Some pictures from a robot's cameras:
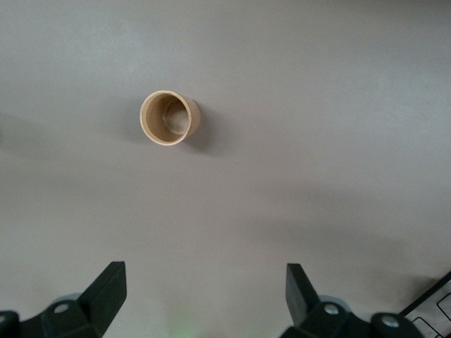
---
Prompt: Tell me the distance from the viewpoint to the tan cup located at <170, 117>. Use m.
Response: ~0.532 meters

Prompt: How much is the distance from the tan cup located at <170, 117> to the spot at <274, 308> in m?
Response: ~0.495 meters

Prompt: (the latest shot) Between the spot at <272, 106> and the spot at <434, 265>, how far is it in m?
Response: ~0.513 meters

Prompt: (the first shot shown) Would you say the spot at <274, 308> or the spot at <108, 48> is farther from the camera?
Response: The spot at <274, 308>

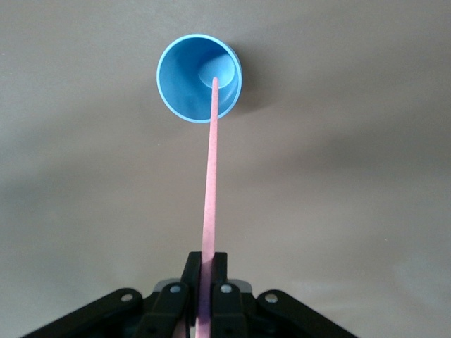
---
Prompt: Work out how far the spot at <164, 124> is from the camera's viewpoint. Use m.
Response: ~0.382 meters

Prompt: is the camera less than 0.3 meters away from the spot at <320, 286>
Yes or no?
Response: No

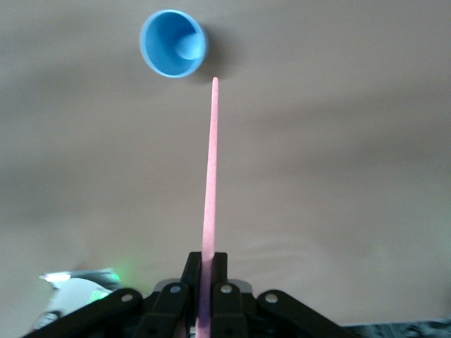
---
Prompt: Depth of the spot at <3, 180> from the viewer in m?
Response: ~0.583 meters

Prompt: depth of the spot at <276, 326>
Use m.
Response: ~0.101 meters

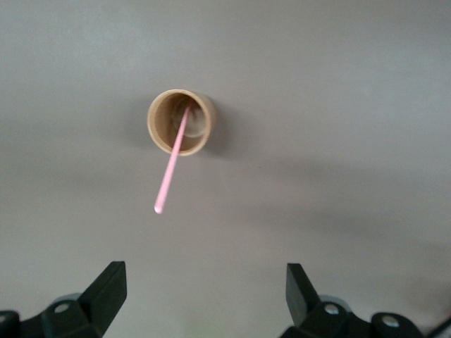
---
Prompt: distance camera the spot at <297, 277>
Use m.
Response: ~0.129 meters

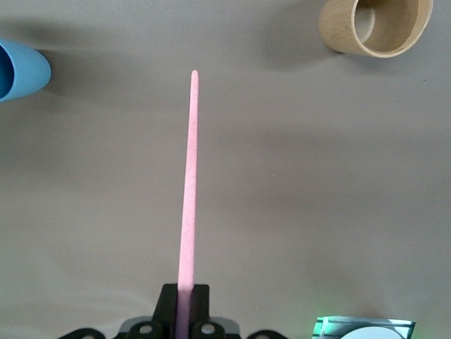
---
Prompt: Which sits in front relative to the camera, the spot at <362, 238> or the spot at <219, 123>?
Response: The spot at <219, 123>

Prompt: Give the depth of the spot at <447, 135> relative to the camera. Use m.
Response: ~0.531 meters

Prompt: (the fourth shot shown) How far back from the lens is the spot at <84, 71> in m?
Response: ~0.445 meters

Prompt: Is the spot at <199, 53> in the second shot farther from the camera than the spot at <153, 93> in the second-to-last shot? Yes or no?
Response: No

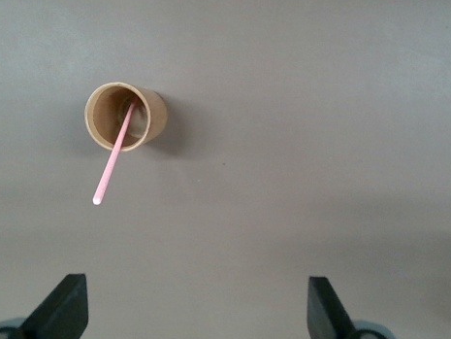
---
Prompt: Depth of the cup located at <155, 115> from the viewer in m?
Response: ~0.484 meters

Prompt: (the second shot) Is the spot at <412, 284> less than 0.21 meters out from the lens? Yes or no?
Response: No

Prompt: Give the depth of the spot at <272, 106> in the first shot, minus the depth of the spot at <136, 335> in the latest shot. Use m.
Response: -0.102 meters

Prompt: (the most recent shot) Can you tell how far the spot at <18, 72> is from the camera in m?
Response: ~0.560 meters

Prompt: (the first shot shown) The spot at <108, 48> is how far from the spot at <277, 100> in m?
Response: ~0.337 meters

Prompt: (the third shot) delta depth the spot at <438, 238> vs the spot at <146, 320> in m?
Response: ~0.463 meters

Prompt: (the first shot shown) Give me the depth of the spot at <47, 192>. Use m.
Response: ~0.579 meters

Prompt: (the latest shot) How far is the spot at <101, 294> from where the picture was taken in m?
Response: ~0.622 meters

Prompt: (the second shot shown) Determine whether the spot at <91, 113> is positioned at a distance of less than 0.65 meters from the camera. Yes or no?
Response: Yes

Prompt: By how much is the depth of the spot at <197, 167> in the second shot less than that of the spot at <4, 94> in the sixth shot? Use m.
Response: 0.159 meters

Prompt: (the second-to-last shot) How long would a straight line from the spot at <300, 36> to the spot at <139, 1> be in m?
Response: ~0.228 meters

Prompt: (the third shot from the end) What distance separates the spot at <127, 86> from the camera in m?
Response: ~0.451 meters

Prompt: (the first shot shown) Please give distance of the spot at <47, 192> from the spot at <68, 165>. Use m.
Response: ~0.079 meters

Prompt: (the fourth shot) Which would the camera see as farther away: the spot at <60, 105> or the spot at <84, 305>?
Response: The spot at <60, 105>

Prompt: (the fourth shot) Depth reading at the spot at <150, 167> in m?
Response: ~0.489 meters

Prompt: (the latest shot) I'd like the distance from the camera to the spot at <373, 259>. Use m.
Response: ~0.612 meters

